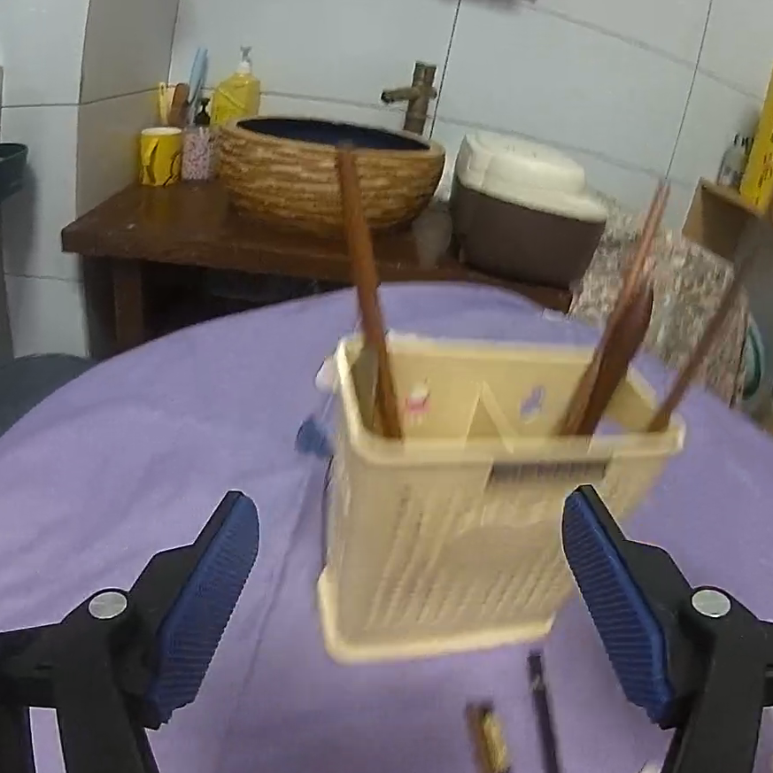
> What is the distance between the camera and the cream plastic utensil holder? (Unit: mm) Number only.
206
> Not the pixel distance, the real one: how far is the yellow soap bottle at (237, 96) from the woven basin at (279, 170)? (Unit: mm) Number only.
385
